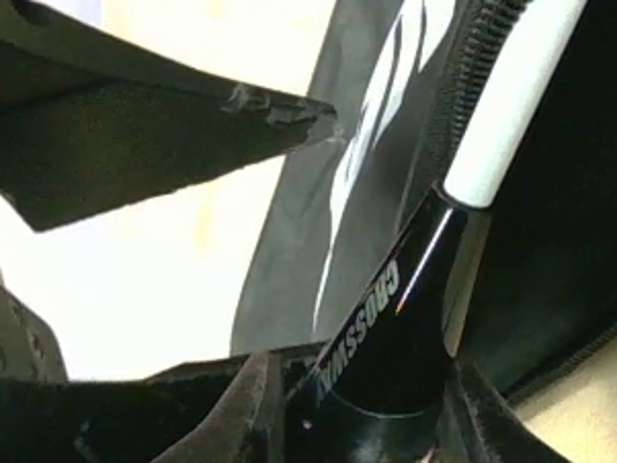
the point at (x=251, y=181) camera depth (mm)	396
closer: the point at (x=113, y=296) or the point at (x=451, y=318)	point at (x=451, y=318)
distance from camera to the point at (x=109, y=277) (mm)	694
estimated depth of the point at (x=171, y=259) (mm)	523
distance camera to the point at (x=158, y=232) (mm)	550
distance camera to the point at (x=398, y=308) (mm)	121
